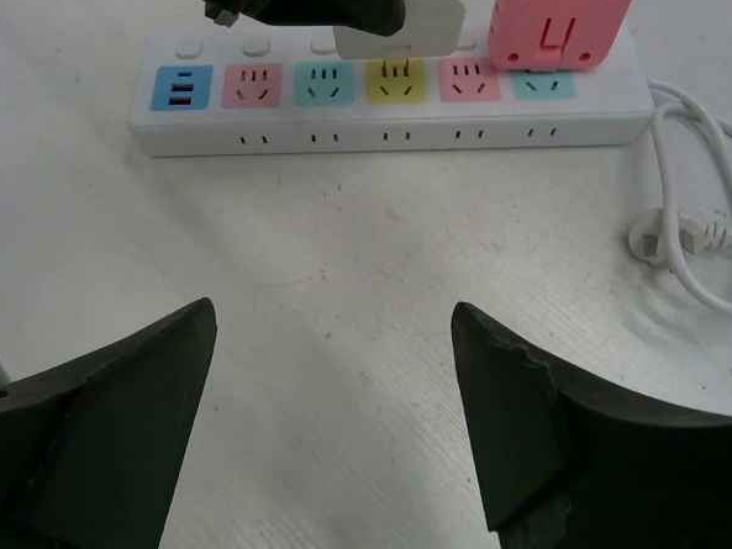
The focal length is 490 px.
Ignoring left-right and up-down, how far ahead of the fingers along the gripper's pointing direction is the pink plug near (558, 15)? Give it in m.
0.18 meters

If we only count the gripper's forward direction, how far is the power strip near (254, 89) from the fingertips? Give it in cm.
18 centimeters

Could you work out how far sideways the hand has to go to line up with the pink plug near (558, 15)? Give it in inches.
right 4 inches

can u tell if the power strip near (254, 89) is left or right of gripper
left

